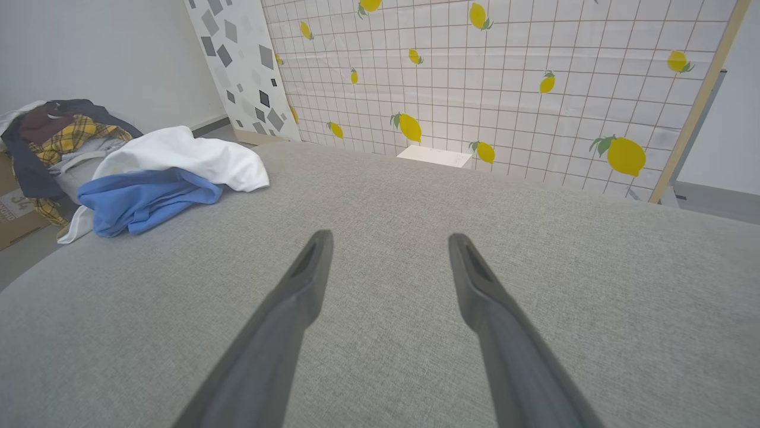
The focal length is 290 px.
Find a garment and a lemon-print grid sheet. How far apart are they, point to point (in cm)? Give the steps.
Garment: at (133, 200), depth ~ 33.9 cm
Lemon-print grid sheet: at (558, 81), depth ~ 65.2 cm
Offset across the image ~ 75.2 cm
Depth offset = 65.2 - 33.9 = 31.3 cm
Total distance = sqrt(offset across the image**2 + depth offset**2) = sqrt(75.2**2 + 31.3**2) = 81.5 cm
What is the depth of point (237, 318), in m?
0.220
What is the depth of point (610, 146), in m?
0.659
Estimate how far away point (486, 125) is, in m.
0.800
